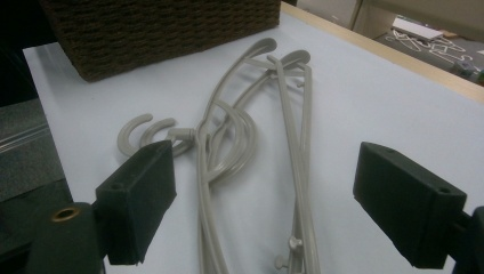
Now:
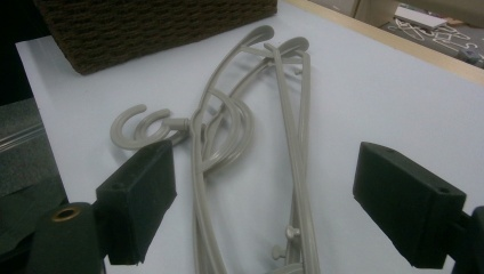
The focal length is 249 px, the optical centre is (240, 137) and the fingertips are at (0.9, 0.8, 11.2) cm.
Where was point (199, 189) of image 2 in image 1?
[204, 199]
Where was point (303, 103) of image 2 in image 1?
[304, 115]
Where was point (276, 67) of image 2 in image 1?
[279, 79]
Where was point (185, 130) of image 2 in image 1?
[190, 140]
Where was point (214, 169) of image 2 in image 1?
[218, 179]
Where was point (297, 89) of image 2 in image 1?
[299, 101]
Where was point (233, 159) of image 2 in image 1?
[237, 169]
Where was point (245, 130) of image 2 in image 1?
[249, 141]
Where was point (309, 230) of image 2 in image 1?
[311, 240]
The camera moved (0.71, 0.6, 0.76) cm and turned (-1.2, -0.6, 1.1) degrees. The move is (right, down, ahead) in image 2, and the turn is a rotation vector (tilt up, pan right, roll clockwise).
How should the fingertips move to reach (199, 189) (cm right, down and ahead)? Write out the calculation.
Match in image 1: (204, 199)
Lens distortion: small
Without the rotation = (204, 199) rotated by (1.2, 0.6, -1.1) degrees = (208, 194)
Parallax in x = 208 − 199 = 9 px, too small to triangulate
Depth ≈ 21.4 cm
Right of the camera = (x − centre x) × depth ÷ focal length = (199 − 240) × 21.4 ÷ 249 = -3.5 cm
Down from the camera = (y − centre y) × depth ÷ focal length = (189 − 137) × 21.4 ÷ 249 = 4.5 cm
From the fingertips = (right, down, depth) − fingertips = (-3.5, 4.5, 21.4) − (0.9, 0.8, 11.2) = (-4.4, 3.7, 10.2) cm
Between the fingers? no
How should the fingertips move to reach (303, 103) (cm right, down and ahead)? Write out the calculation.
Match in image 1: (304, 115)
Lens distortion: small
Without the rotation = (304, 115) rotated by (1.2, 0.6, -1.1) degrees = (306, 108)
Parallax in y = 108 − 103 = 5 px, too small to triangulate
Depth ≈ 28.0 cm
Right of the camera = (x − centre x) × depth ÷ focal length = (303 − 240) × 28.0 ÷ 249 = 7.1 cm
Down from the camera = (y − centre y) × depth ÷ focal length = (103 − 137) × 28.0 ÷ 249 = -3.8 cm
From the fingertips = (right, down, depth) − fingertips = (7.1, -3.8, 28.0) − (0.9, 0.8, 11.2) = (6.2, -4.6, 16.8) cm
Between the fingers? no
